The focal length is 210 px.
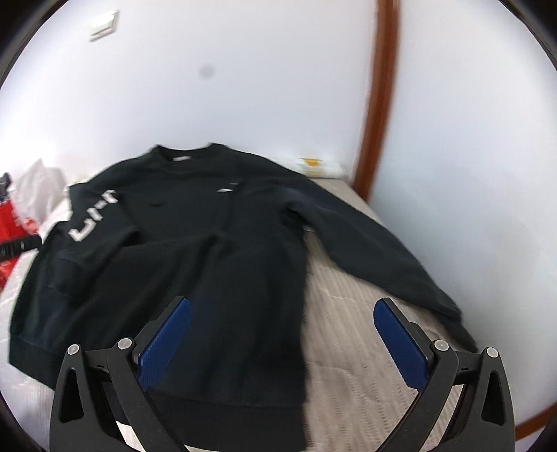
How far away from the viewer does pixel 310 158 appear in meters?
0.60

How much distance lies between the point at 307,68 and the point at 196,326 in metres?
0.60

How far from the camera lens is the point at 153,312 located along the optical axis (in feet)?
0.68

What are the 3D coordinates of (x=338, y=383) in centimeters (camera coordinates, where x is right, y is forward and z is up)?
(6.0, 18.0, -15.6)

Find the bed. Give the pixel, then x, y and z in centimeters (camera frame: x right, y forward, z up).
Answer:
[348, 313], at (8.8, 25.7, -10.3)

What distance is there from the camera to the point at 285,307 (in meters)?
0.24

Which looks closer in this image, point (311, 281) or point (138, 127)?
point (311, 281)

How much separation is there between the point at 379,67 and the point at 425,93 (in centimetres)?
17.0

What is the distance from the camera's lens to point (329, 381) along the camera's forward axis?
7.17 inches

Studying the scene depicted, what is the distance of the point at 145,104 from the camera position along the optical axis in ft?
1.31

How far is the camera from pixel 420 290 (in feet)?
0.89

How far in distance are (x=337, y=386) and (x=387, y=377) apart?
0.206 ft

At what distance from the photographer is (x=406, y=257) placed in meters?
0.33

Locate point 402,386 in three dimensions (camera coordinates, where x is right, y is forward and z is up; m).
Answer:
(0.139, 0.170, -0.174)

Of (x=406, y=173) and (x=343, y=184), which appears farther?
(x=343, y=184)

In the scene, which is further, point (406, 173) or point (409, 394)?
point (406, 173)

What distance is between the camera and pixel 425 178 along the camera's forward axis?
0.40 m

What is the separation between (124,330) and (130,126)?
51.9 centimetres

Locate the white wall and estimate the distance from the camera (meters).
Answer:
(244, 87), 0.440 meters
